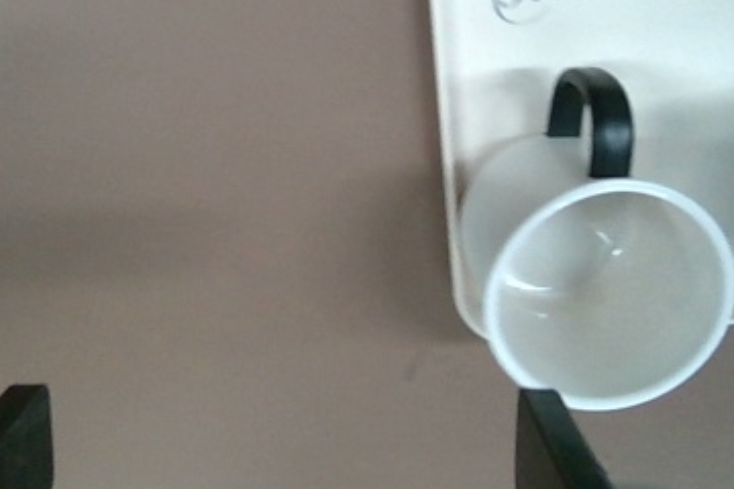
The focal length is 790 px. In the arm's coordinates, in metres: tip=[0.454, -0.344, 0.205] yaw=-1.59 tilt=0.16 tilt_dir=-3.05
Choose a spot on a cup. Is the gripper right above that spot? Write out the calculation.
Cup: pixel (610, 288)
Where the gripper would land: (302, 156)
Offset right in the image ≈ 0.145 m
Offset up in the image ≈ -0.064 m
Image right, in the arm's axes = (cos(yaw), sin(yaw)) = (cos(-1.59), sin(-1.59)) = (-0.019, -1.000)
Image up, in the arm's axes = (-sin(yaw), cos(yaw)) = (1.000, -0.019)
Move = offset right × image right + offset up × image up = 0.145 × (-0.019, -1.000) + (-0.064) × (1.000, -0.019) = (-0.067, -0.144) m
New position = tip + move = (0.454, -0.344) + (-0.067, -0.144) = (0.387, -0.488) m
Length of the move = √((-0.067)² + (-0.144)²) = 0.159 m
Lined up (within 0.02 m)? 0.159 ≥ 0.02, so no
